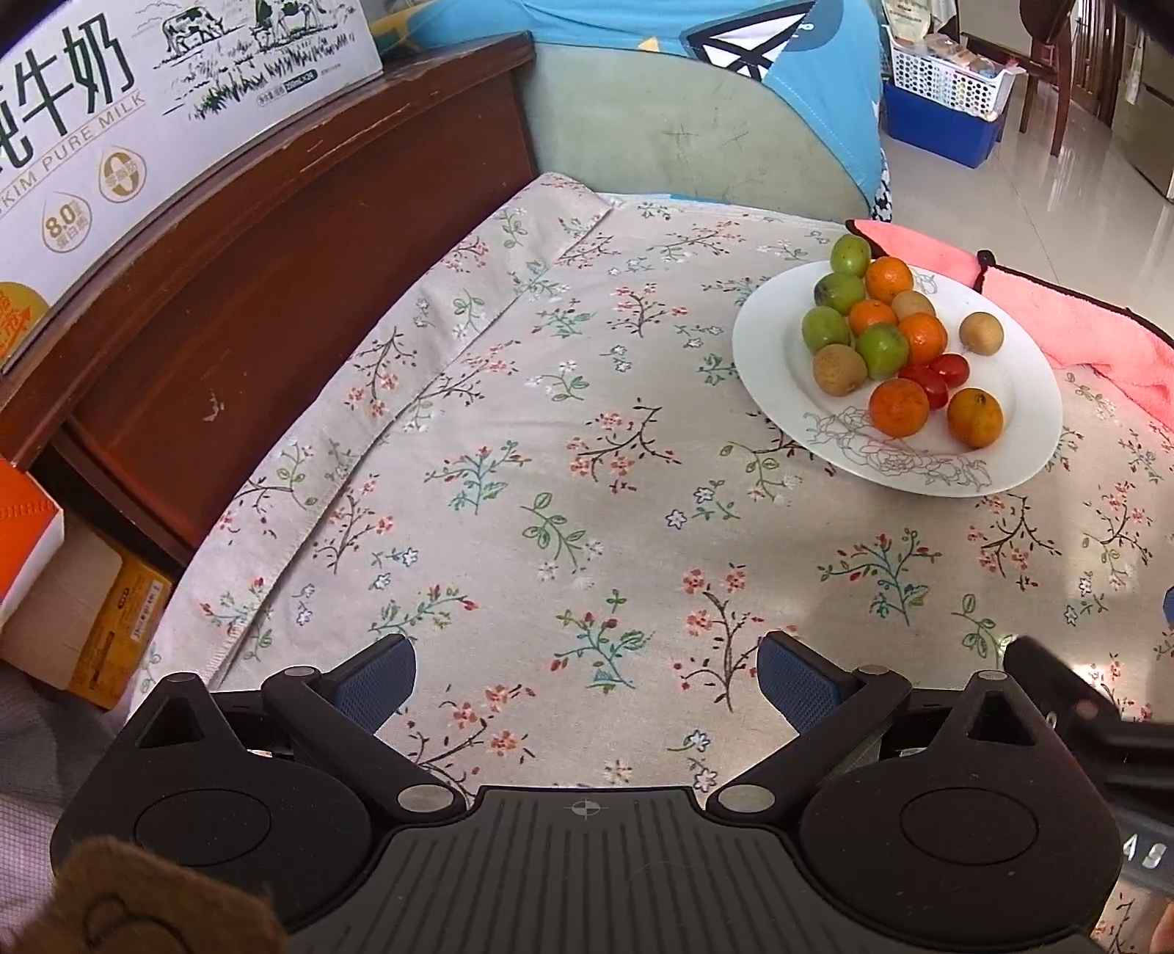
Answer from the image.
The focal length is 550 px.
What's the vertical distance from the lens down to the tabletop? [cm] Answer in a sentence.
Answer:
It's 20.9 centimetres up.
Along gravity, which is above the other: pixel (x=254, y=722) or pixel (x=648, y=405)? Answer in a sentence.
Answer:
It's pixel (x=254, y=722).
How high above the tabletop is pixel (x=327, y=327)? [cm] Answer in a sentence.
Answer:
It's 5.8 centimetres up.
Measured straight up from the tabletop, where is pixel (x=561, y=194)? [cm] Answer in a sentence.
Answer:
Its height is 2.7 centimetres.
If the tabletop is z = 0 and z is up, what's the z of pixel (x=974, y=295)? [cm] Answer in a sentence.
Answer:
Its height is 1.8 centimetres.
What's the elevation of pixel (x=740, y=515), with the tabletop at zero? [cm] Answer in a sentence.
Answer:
Its height is 0.0 centimetres.
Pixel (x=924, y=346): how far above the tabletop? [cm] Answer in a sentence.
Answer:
Its height is 2.6 centimetres.
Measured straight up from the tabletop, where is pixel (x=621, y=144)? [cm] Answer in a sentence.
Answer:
Its height is 5.1 centimetres.
